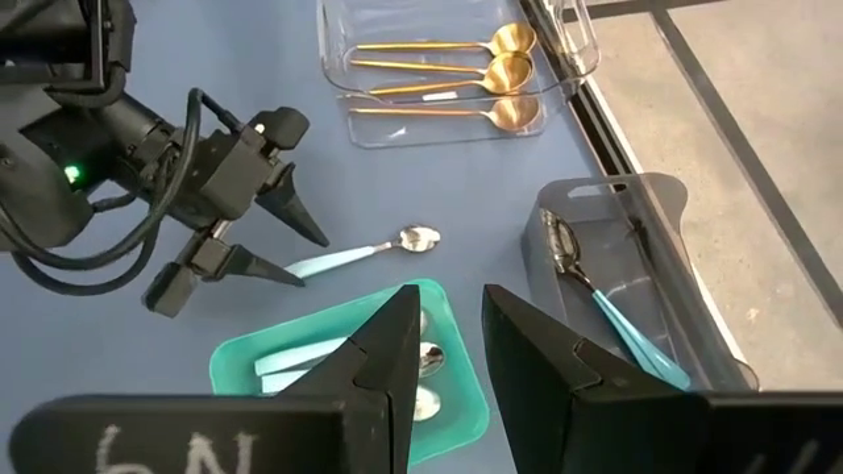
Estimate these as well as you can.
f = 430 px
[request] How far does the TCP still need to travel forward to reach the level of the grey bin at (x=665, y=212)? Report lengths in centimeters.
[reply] 27.4
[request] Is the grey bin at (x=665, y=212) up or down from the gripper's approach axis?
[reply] down
